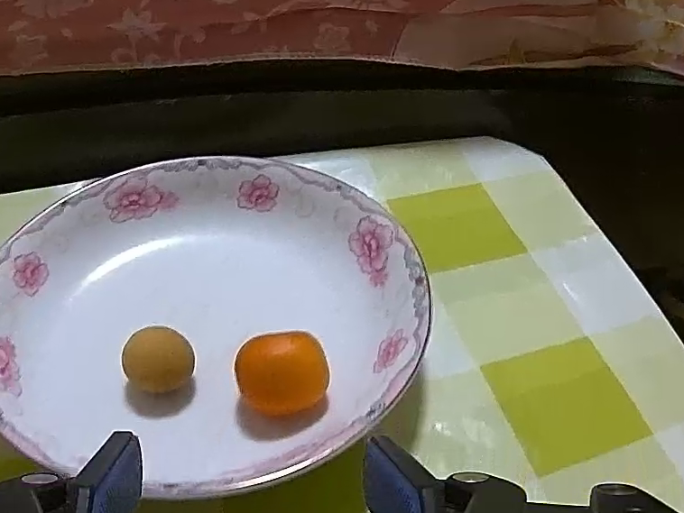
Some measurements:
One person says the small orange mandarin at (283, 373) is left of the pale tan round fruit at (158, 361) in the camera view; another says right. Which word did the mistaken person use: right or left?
left
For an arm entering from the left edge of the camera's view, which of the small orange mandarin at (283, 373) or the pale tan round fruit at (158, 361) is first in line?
the pale tan round fruit
